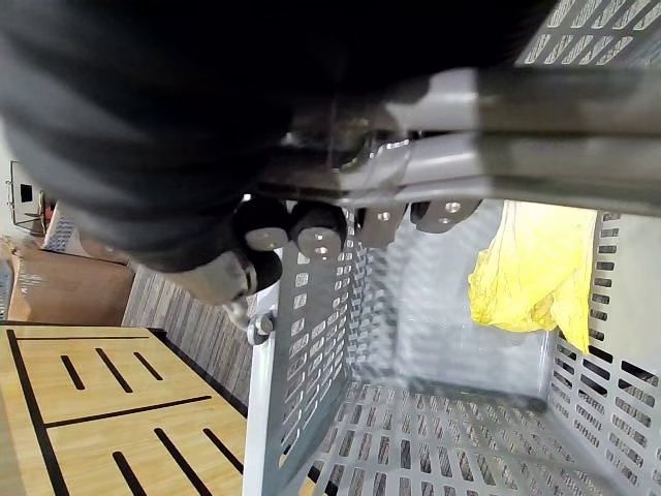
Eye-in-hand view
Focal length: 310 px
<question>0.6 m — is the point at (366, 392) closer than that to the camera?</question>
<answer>yes</answer>
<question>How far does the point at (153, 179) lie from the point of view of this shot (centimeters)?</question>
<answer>5.3</answer>
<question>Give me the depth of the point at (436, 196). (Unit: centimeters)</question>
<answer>7.2</answer>
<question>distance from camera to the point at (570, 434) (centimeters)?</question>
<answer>24.9</answer>
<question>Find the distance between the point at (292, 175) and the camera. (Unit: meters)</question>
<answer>0.076</answer>
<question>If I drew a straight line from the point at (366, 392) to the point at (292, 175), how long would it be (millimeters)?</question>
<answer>283</answer>
